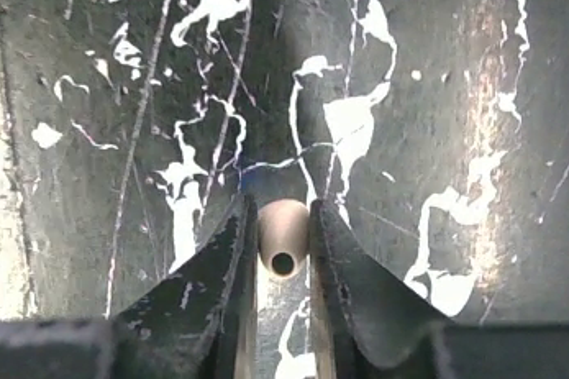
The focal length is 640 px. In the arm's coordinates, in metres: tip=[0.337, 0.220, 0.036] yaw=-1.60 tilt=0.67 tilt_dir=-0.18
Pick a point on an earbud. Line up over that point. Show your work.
Earbud: pixel (282, 217)
Spot straight below the gripper: (279, 198)
Offset right in the picture ≈ 0.001 m
Offset up in the picture ≈ -0.003 m
Picture right, in the arm's axes = (cos(yaw), sin(yaw)) = (cos(-1.60), sin(-1.60)) = (-0.029, -1.000)
Picture up, in the arm's axes = (-sin(yaw), cos(yaw)) = (1.000, -0.029)
Move = offset right × picture right + offset up × picture up = 0.001 × (-0.029, -1.000) + (-0.003) × (1.000, -0.029) = (-0.003, -0.001) m
Target = tip + move = (0.337, 0.220) + (-0.003, -0.001) = (0.334, 0.219) m
Distance to move = √((-0.003)² + (-0.001)²) = 0.003 m
Lined up already (within 0.02 m)? 0.003 < 0.02, so yes
